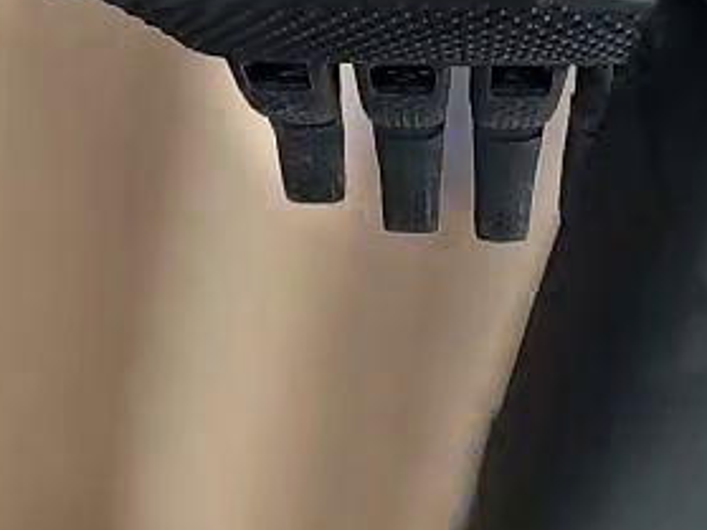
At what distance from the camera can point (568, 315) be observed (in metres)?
0.065

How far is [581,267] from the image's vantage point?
0.206 ft

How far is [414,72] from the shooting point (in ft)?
0.397

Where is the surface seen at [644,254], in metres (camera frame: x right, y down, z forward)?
(0.022, -0.001, 0.056)

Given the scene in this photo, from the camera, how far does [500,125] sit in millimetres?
138

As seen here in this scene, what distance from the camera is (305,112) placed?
14.8cm

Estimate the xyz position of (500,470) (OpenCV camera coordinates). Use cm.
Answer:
(1.5, 2.1, 7.9)

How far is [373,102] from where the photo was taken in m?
0.137

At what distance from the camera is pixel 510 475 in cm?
7.7

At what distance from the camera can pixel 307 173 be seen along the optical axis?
6.95 inches

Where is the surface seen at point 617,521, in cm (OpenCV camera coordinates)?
(2.4, 2.3, 6.9)

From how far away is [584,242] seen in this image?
0.063 metres
